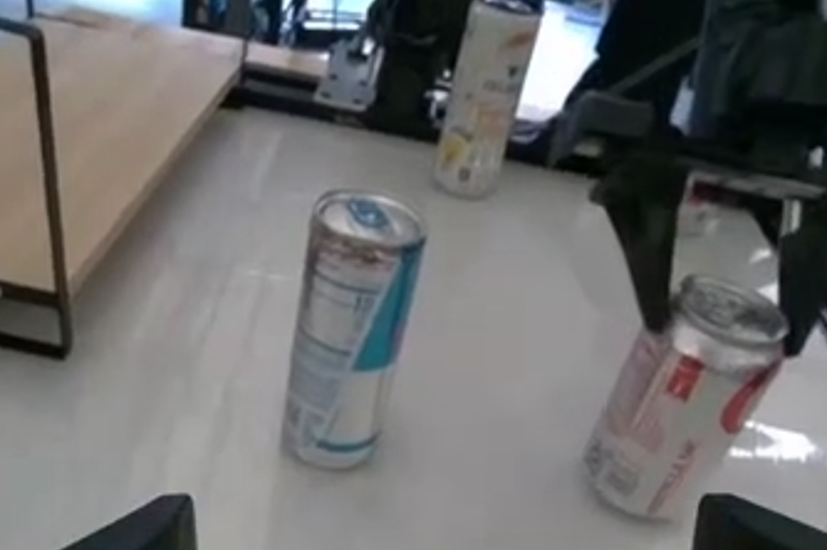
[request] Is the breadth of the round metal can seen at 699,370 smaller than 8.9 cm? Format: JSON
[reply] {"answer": true}
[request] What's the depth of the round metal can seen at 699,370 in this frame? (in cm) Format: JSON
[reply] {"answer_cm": 38.8}
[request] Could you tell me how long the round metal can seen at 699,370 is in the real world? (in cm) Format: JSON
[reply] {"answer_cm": 13.5}
